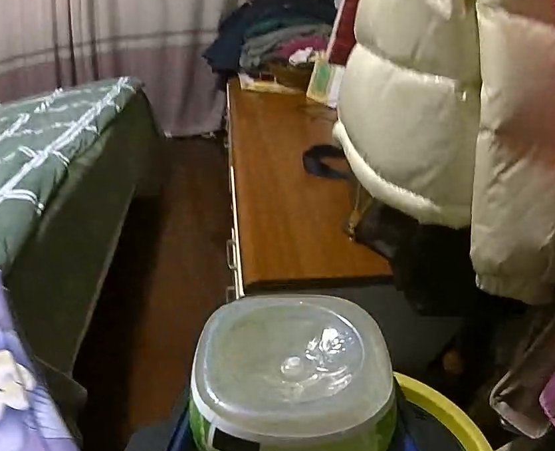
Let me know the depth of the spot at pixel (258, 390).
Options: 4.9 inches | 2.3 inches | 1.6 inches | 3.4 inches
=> 3.4 inches
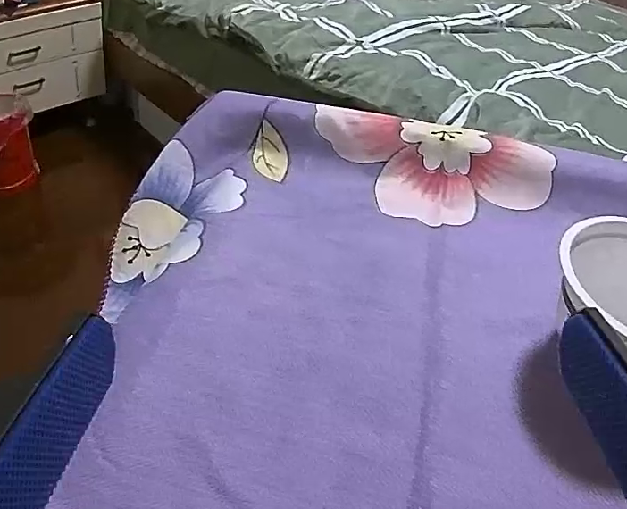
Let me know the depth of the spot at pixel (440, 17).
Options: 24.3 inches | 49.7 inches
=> 49.7 inches
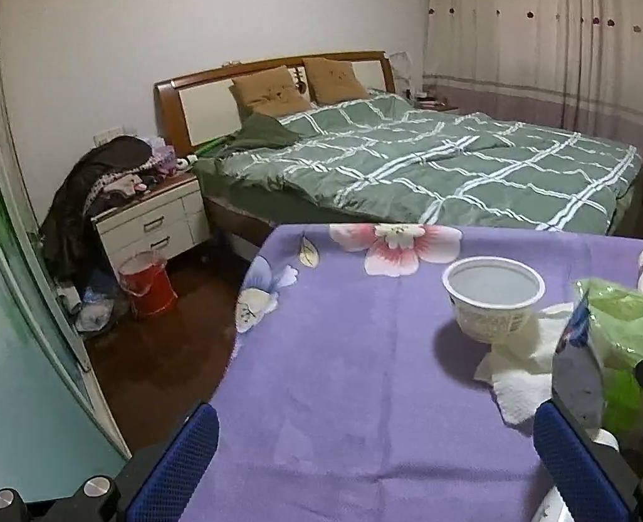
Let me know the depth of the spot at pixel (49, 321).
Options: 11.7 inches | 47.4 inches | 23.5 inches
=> 47.4 inches
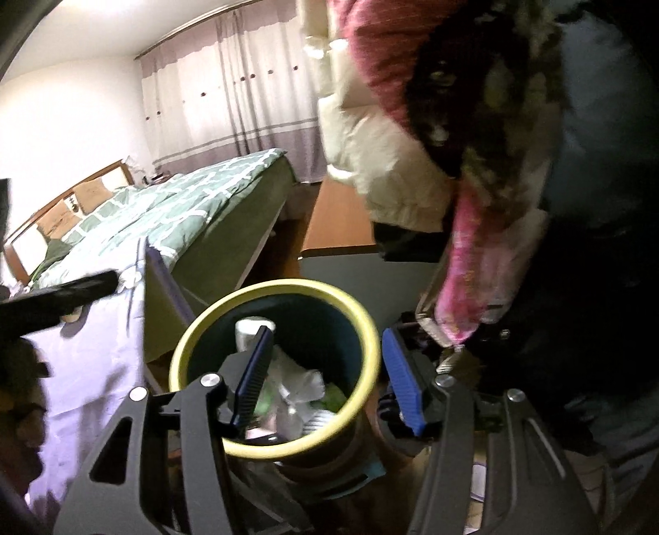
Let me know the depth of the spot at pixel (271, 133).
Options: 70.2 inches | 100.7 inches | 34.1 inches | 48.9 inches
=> 100.7 inches
